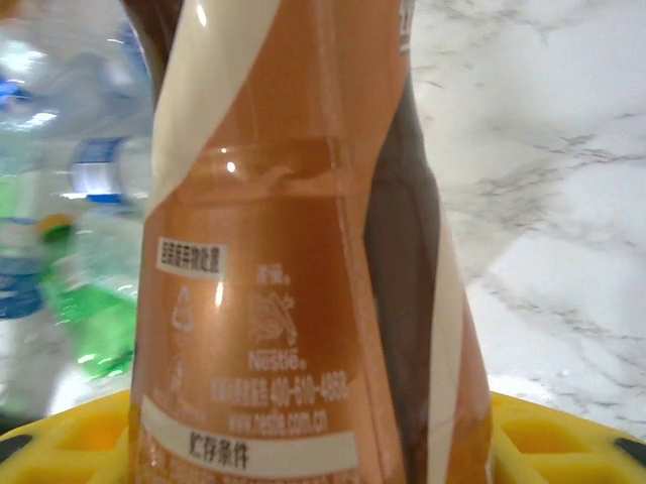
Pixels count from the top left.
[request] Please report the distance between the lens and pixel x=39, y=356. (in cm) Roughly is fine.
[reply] 42 cm
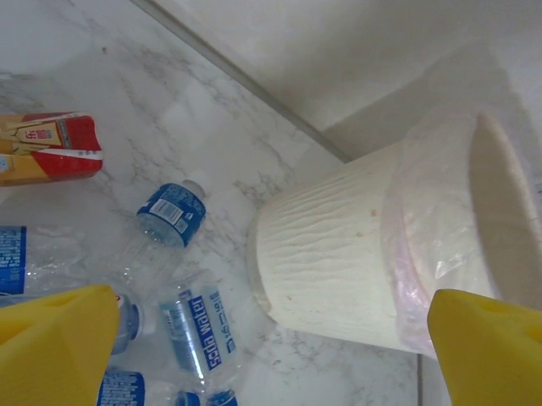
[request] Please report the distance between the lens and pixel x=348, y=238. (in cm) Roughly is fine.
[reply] 33 cm
